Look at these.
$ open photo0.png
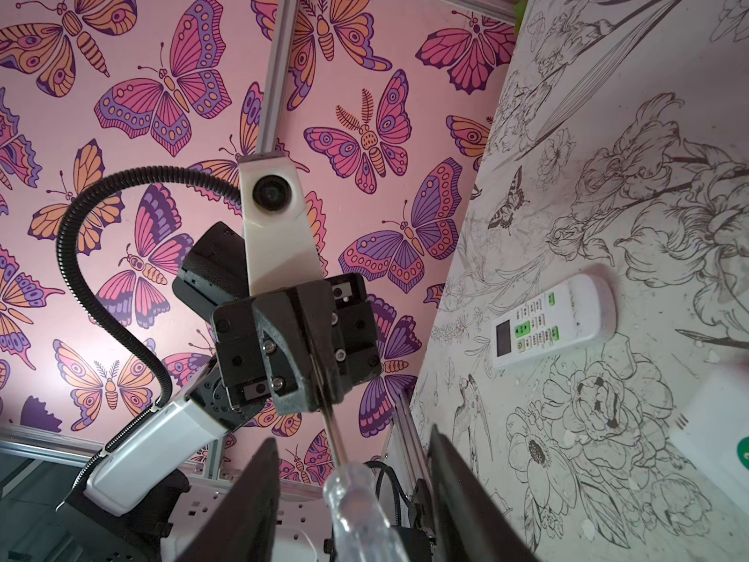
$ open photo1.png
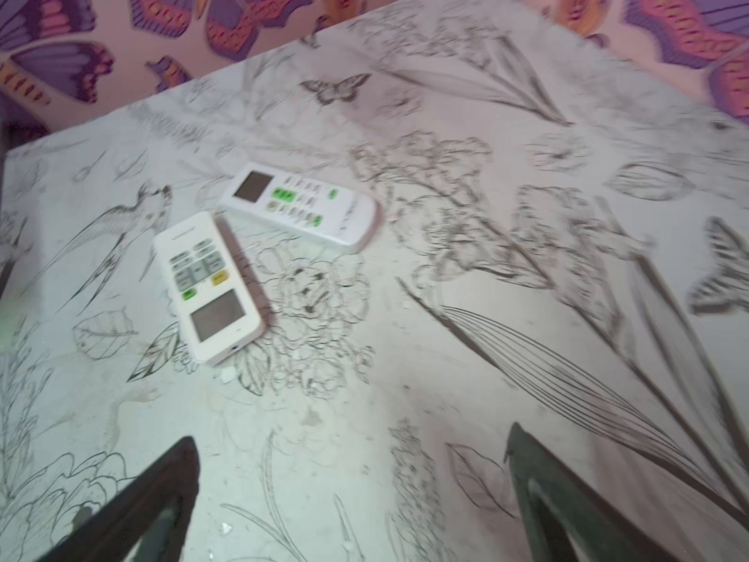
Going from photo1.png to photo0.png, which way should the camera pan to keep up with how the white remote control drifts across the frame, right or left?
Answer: right
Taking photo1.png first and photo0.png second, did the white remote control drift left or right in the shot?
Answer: right
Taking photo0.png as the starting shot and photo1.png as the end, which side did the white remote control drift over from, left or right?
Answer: right
